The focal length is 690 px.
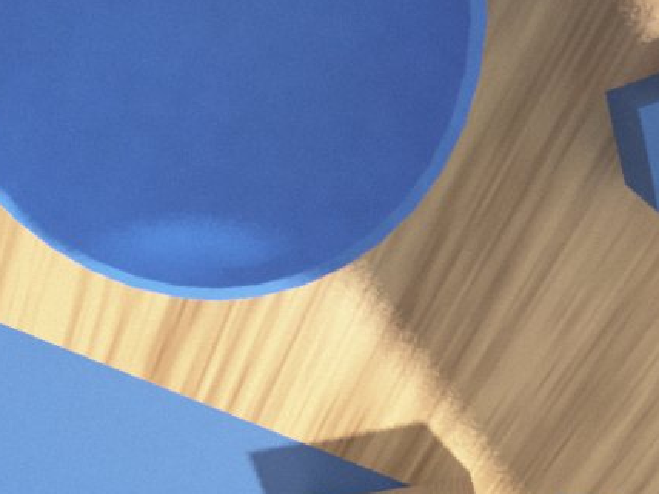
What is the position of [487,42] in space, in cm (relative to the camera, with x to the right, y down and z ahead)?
(3.7, -4.7, 16.3)

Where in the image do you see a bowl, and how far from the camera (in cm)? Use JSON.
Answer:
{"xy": [199, 82], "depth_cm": 16.7}

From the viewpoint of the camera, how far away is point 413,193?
14.5 centimetres

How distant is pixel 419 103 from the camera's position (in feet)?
0.496

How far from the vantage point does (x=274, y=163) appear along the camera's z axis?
0.561 feet

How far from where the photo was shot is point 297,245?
16.1 cm

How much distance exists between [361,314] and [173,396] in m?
0.064

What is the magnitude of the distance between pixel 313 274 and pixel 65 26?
8.2cm

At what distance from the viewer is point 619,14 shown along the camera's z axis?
0.159 meters

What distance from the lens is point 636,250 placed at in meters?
0.178

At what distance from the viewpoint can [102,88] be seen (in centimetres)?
16.9

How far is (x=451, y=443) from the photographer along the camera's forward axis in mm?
203

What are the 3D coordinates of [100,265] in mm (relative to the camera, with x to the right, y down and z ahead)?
(-52, 4, 156)

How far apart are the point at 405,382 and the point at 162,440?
78 mm
